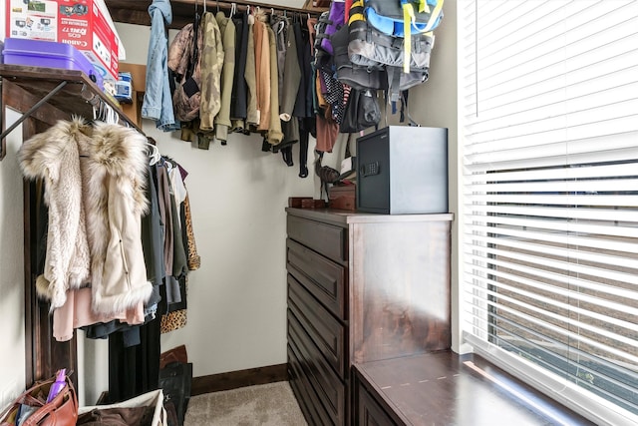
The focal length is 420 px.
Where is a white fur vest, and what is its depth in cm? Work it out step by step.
Location: (91, 212)
Edges: (77, 118), (107, 313)
Size in the image = sqrt((107 - 77)**2 + (313 - 118)**2) = 197 px
Actual size ~ 68.0 cm
Distance = focal length * actual size / size in the image = 420 * 68.0 / 197 = 145.0 cm
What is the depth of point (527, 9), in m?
1.504
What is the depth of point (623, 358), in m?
1.291
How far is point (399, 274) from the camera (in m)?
1.717
